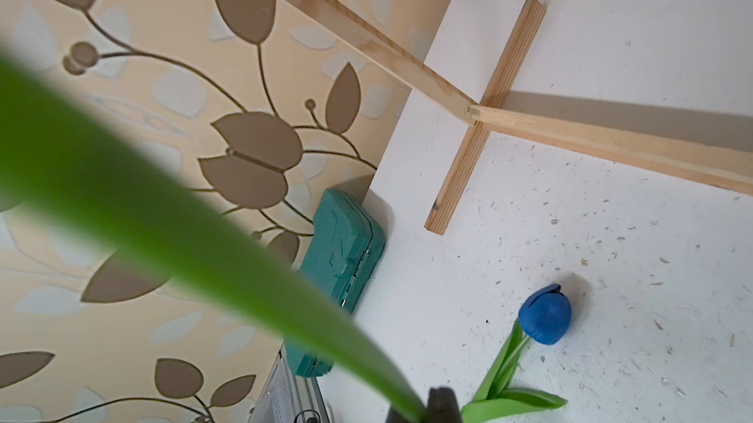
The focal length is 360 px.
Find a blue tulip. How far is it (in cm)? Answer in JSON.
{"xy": [545, 313], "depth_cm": 26.5}
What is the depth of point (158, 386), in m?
0.650
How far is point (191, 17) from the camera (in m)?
0.491
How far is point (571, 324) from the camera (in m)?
0.278
